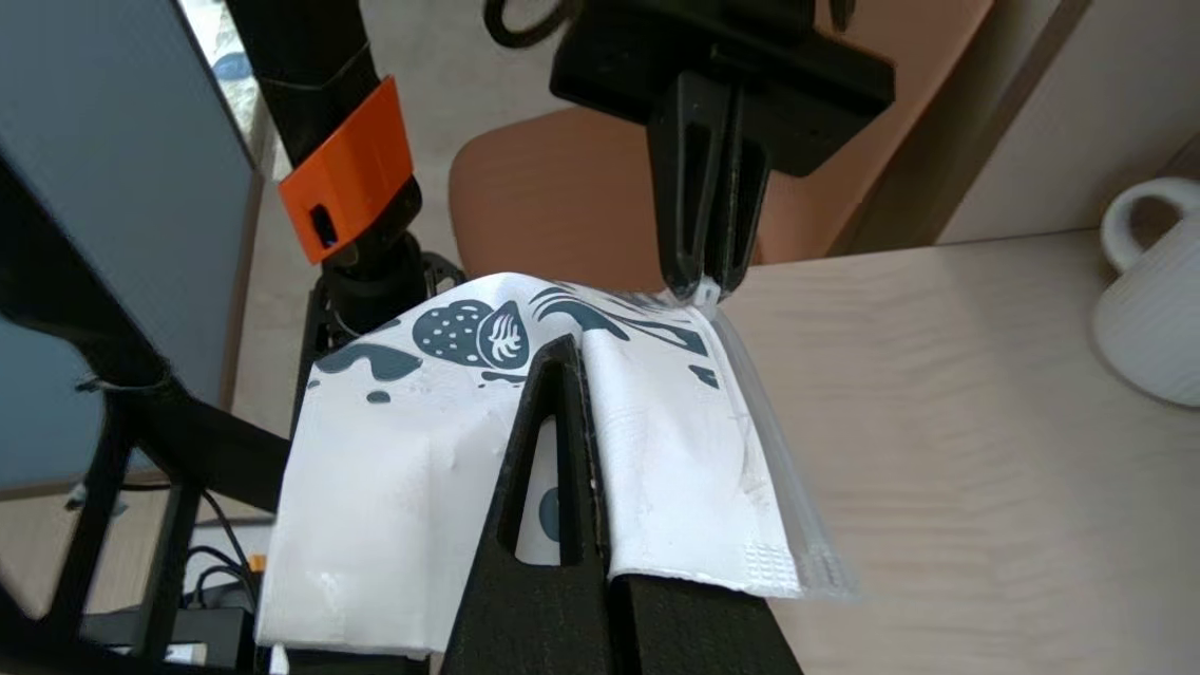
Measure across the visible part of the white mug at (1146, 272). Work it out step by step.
Physical size ~ 11.8 cm
Edges: (1146, 182), (1146, 391)
Size in pixels = 391 - 182 = 209 px
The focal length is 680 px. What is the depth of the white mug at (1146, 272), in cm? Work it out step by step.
Distance = focal length * physical size / size in pixels = 680 * 11.8 / 209 = 38.4 cm
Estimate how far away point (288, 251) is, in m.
1.470
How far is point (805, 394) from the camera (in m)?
0.408
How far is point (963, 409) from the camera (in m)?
0.395
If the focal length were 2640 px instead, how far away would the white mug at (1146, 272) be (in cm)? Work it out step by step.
Distance = focal length * physical size / size in pixels = 2640 * 11.8 / 209 = 149.1 cm
